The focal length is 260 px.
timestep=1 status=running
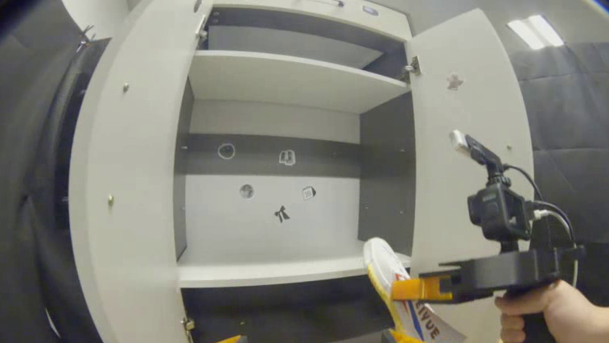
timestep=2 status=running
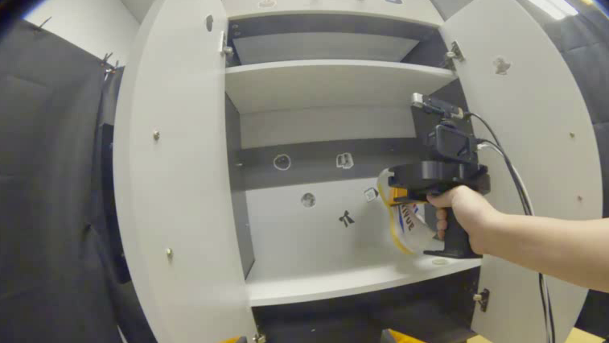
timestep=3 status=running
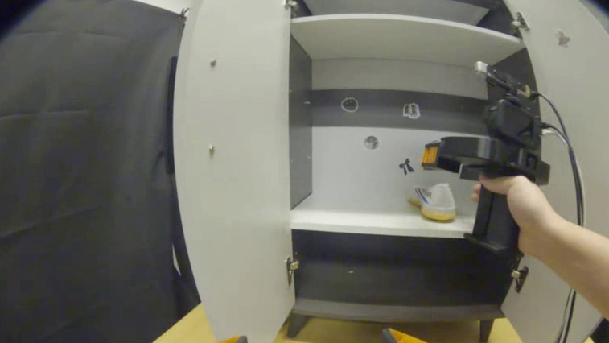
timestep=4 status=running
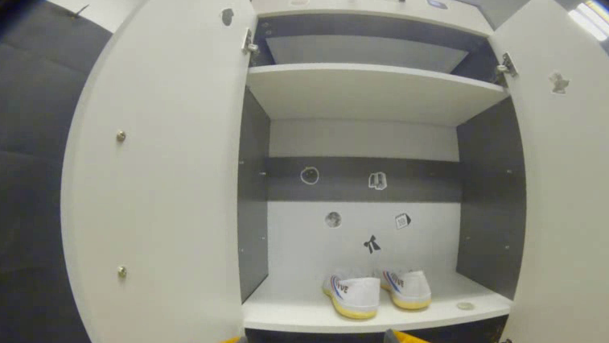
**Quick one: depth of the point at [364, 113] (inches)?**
22.8

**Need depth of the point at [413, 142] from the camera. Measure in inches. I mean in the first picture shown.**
21.5

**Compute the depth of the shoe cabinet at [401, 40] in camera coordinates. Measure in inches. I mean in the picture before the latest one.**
19.7

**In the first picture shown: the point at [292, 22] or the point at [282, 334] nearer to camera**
point at [282, 334]

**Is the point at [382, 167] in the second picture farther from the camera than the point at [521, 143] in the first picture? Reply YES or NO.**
YES

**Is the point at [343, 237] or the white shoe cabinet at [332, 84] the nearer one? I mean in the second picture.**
white shoe cabinet at [332, 84]

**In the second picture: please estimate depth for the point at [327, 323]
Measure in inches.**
21.6

